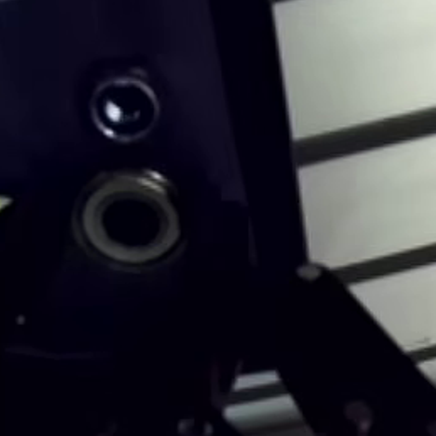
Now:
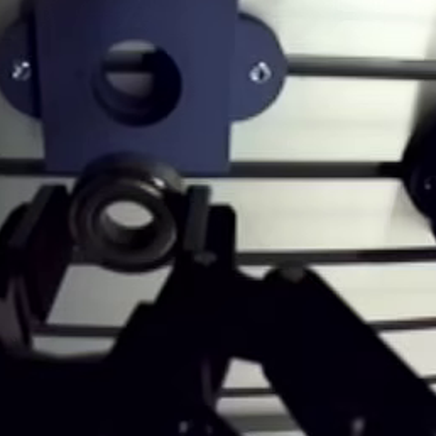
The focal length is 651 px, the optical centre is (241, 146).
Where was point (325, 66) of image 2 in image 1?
out of view
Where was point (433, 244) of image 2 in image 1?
out of view
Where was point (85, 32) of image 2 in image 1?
out of view
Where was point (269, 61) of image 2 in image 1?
out of view
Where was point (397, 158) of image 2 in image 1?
out of view
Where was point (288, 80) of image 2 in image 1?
out of view
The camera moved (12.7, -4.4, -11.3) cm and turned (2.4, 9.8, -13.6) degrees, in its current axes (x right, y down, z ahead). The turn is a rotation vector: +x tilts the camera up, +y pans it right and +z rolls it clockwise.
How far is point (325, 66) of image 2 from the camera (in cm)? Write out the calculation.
Match in image 1: out of view, so can't triangulate
Estimated depth ~ 27.8 cm
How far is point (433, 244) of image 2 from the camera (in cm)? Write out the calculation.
Match in image 1: out of view, so can't triangulate
Estimated depth ~ 32.0 cm
